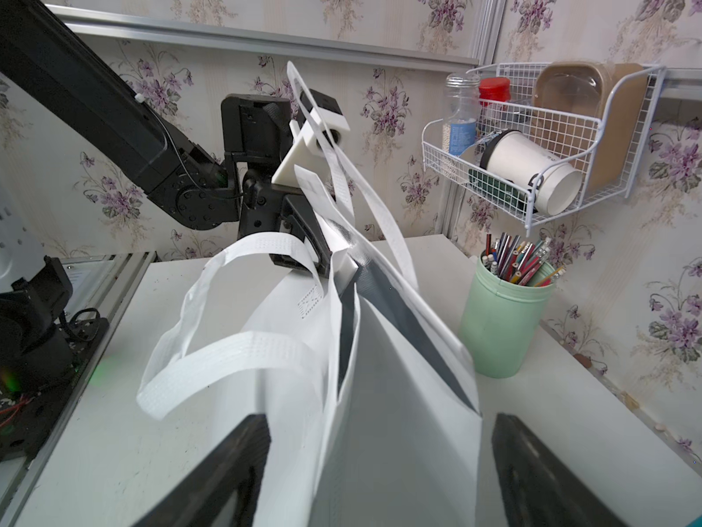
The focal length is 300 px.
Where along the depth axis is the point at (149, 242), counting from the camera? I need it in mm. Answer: Roughly 690 mm.
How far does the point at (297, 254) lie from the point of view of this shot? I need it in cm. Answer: About 24.5 cm from the camera.
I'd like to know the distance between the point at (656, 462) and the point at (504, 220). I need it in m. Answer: Looks like 0.458 m.
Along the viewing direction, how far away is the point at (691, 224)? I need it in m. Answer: It's 0.347 m away.
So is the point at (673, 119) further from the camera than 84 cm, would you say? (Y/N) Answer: N
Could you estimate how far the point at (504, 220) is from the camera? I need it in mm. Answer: I'd estimate 656 mm.
